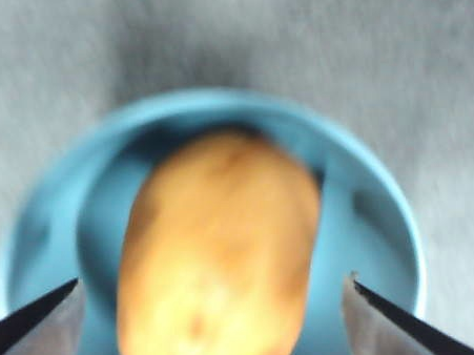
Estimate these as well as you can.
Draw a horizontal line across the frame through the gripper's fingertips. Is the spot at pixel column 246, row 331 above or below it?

below

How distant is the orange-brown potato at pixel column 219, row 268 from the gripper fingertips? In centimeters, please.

0.6cm

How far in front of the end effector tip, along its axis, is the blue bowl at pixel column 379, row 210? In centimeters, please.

1.7cm

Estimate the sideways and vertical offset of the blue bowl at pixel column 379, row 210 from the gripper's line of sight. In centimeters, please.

right: 4.8cm, up: 1.7cm

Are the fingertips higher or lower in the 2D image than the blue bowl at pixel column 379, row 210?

lower

